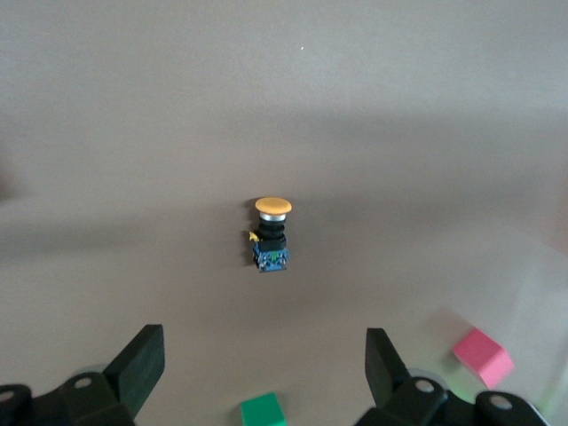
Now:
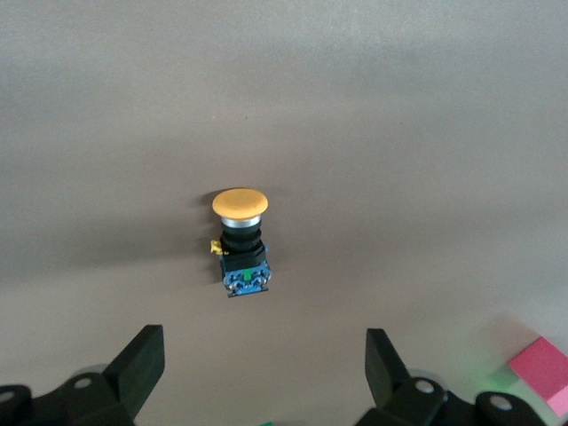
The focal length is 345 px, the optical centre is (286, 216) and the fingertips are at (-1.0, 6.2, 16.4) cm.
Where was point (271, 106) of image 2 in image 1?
[294, 145]
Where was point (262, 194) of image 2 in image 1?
[287, 201]
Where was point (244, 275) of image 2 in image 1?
[272, 256]
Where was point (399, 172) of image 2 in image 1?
[373, 192]
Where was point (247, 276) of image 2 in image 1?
[273, 257]
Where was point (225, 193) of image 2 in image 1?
[263, 199]
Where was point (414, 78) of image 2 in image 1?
[382, 132]
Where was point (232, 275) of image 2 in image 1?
[264, 255]
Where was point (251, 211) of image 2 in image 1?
[283, 209]
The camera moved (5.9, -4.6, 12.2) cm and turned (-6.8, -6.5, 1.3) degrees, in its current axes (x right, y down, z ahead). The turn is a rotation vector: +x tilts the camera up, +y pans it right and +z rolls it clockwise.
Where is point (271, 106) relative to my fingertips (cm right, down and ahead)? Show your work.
In image 1: (294, 145)
Lens distortion: small
With the camera's turn undone = (294, 145) rotated by (6.8, 6.5, -1.3) degrees = (332, 100)
Shift in x = 332 - 271 = 61 px
Pixels from centre = 332 - 286 = 46 px
Depth = (focal length * move right - pixels from centre * move ahead) / shift = (345 * 5.9 - 46 * 12.2) / 61 = (2035.5 - 561.2) / 61 = 1474.3 / 61 = 24.2 cm
Right of the camera = (x - centre x) * depth / focal length = (271 - 286) * 24.2 / 345 = -1.1 cm
Down from the camera = (y - centre y) * depth / focal length = (106 - 216) * 24.2 / 345 = -7.7 cm
From the fingertips = (right, down, depth) - fingertips = (-1.1, -7.7, 24.2) - (-1.0, 6.2, 16.4) = (-0.1, -13.9, 7.8) cm
If I closed now, would that point be between the fingertips? no
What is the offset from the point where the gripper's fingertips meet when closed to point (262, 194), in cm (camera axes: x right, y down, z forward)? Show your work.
In image 1: (287, 201)
Lens distortion: small
With the camera's turn undone = (287, 201) rotated by (6.8, 6.5, -1.3) degrees = (326, 159)
Shift in x = 326 - 262 = 64 px
Pixels from centre = 326 - 286 = 40 px
Depth = (focal length * move right - pixels from centre * move ahead) / shift = (345 * 5.9 - 40 * 12.2) / 64 = (2035.5 - 488) / 64 = 1547.5 / 64 = 24.2 cm
Right of the camera = (x - centre x) * depth / focal length = (262 - 286) * 24.2 / 345 = -1.7 cm
Down from the camera = (y - centre y) * depth / focal length = (194 - 216) * 24.2 / 345 = -1.5 cm
From the fingertips = (right, down, depth) - fingertips = (-1.7, -1.5, 24.2) - (-1.0, 6.2, 16.4) = (-0.7, -7.7, 7.8) cm
If I closed now, would that point be between the fingertips? no
